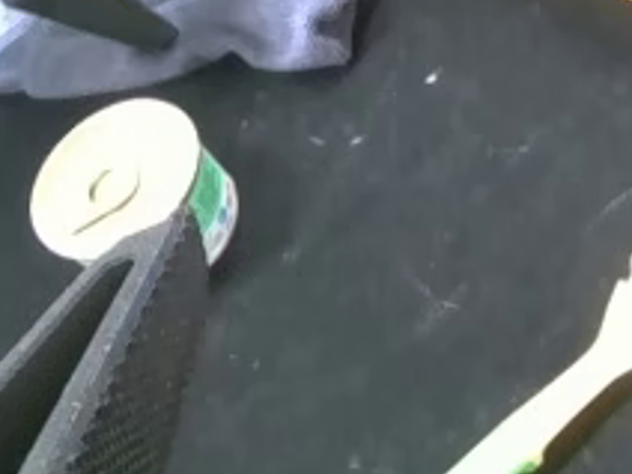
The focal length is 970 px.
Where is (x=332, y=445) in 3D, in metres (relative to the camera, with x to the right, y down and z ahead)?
(0.006, 0.067, 0.310)

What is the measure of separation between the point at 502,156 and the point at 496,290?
53mm

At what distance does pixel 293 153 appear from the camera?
379 millimetres

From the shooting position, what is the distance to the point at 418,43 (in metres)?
0.382

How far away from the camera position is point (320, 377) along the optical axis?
1.064ft

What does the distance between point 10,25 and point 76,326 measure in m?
0.395

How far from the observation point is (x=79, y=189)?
36.6 cm

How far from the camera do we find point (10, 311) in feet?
1.300

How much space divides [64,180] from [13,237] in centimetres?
5.8

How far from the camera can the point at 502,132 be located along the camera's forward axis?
34.4 centimetres

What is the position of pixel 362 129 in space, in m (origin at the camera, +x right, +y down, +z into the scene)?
(0.019, -0.040, 0.371)

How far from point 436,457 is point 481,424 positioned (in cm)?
1.7

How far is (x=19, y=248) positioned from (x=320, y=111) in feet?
0.436

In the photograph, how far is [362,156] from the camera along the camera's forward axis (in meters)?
0.365

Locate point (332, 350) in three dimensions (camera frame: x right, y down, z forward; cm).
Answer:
(0.7, 3.8, 32.8)

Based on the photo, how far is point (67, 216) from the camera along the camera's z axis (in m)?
0.362

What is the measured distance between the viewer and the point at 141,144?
365 mm
